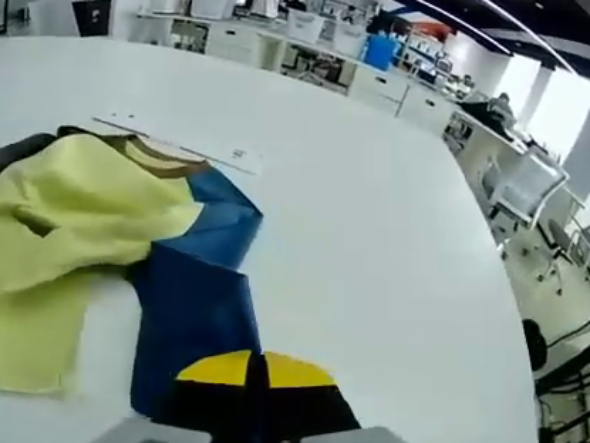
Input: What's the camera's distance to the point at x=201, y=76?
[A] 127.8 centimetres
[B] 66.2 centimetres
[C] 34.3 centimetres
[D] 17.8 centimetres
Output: B
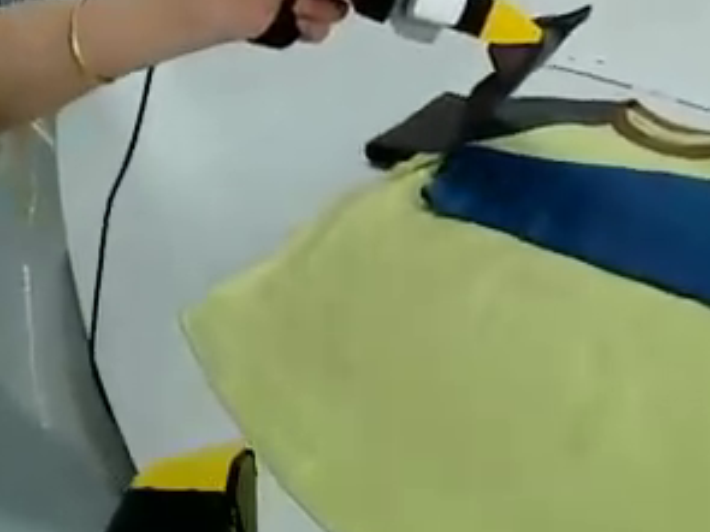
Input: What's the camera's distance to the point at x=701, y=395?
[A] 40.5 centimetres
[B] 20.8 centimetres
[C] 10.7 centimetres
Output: B
